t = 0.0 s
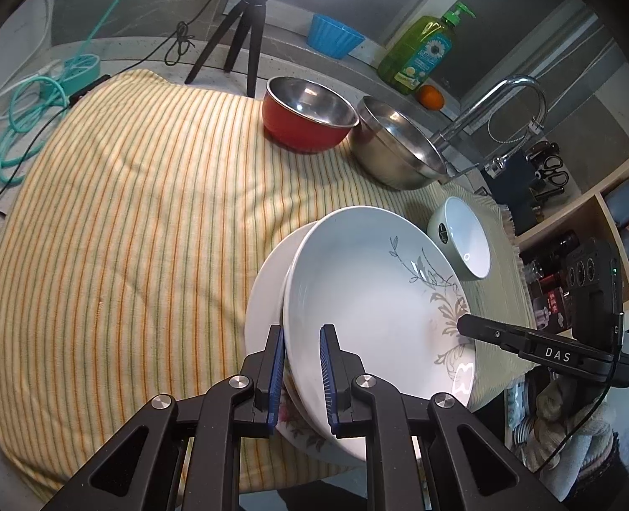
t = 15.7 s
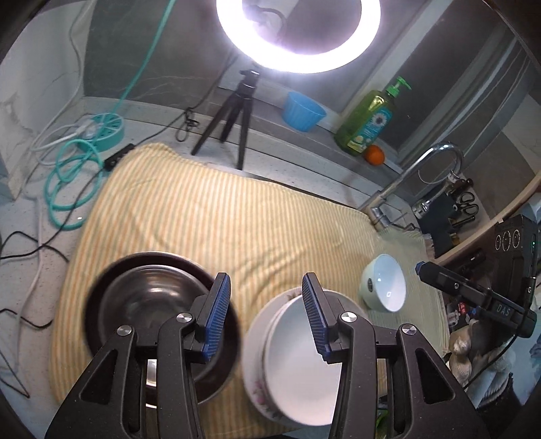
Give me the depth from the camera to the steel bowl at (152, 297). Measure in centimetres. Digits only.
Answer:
16.6
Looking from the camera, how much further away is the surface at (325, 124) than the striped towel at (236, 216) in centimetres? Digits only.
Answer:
24.7
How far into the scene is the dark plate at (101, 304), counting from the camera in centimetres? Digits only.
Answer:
12.3
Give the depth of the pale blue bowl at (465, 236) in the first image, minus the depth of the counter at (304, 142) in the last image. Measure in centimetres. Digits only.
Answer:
-18.2
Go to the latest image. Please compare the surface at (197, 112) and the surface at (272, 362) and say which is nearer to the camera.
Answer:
surface at (272, 362)
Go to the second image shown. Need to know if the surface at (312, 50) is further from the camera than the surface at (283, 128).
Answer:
no
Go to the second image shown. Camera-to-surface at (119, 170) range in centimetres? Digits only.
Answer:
25.7
